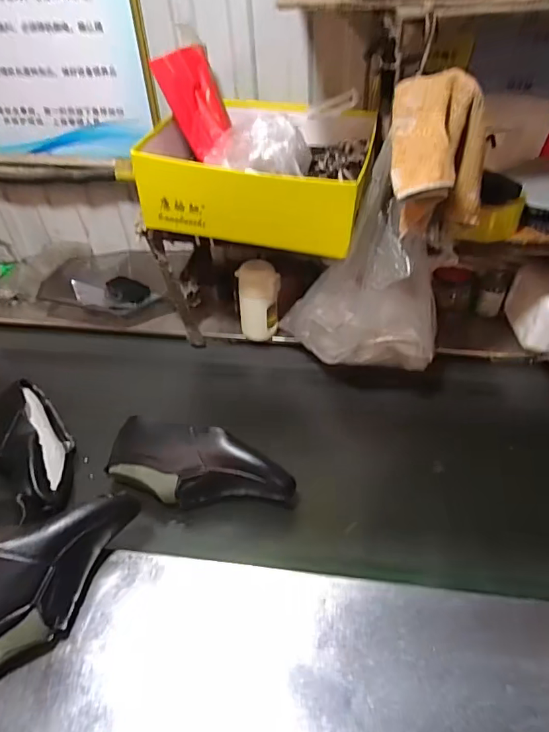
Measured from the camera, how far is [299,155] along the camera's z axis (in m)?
0.73

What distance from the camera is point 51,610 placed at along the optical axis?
52.7 cm

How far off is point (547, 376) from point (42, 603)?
89.6 cm

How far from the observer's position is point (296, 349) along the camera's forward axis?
0.95 metres

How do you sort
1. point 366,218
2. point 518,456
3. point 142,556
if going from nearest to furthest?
point 142,556 → point 366,218 → point 518,456

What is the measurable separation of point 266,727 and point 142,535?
0.29 m

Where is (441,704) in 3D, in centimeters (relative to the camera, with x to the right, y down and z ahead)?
(17.9, 36.3, 50.5)

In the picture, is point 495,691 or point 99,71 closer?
point 495,691

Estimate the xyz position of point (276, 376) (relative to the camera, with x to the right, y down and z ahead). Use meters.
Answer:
(0.003, 0.020, 0.933)

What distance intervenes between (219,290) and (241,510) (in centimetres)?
49.5

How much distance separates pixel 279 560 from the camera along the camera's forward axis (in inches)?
29.32

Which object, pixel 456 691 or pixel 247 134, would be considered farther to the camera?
pixel 247 134

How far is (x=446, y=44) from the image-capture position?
2.536 feet

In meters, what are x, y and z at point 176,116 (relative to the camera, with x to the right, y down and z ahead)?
(-0.153, -0.390, 0.738)

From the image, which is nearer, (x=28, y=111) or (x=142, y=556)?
(x=142, y=556)

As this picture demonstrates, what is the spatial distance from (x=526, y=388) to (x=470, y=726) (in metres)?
0.59

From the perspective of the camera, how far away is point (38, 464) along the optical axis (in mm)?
688

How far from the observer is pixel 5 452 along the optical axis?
713 millimetres

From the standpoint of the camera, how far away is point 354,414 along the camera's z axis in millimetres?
868

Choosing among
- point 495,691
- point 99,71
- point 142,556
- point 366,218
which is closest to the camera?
point 495,691

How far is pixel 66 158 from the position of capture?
100.2cm

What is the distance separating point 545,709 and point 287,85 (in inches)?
38.42

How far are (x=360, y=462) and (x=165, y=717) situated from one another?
469 millimetres
